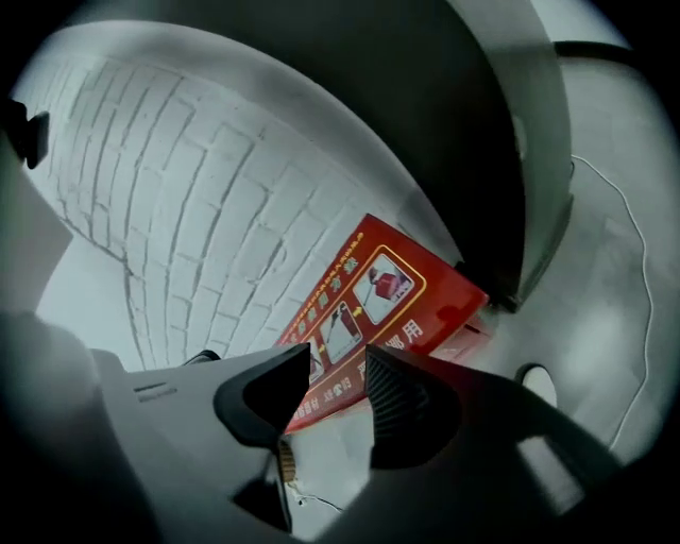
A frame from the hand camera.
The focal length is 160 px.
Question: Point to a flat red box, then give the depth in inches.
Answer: (395, 289), 6.1 inches

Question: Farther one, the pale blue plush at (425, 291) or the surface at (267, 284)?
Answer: I can't find the pale blue plush in this picture.

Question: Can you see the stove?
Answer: no

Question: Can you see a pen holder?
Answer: no

